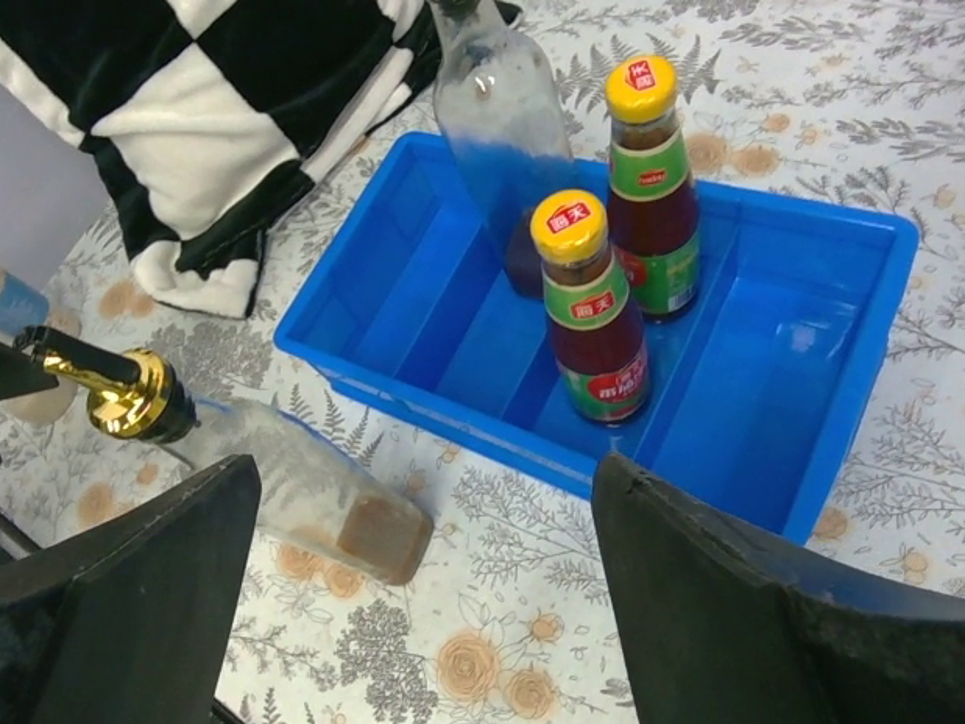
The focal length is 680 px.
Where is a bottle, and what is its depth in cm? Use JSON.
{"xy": [494, 89], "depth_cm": 33.6}
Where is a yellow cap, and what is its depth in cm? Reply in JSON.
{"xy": [641, 81], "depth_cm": 31.2}
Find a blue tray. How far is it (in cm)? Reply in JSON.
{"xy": [466, 365], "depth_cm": 50.3}
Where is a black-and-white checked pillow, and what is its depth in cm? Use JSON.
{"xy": [219, 94], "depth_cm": 57.6}
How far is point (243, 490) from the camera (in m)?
0.139
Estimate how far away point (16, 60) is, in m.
0.585
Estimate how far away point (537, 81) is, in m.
0.345
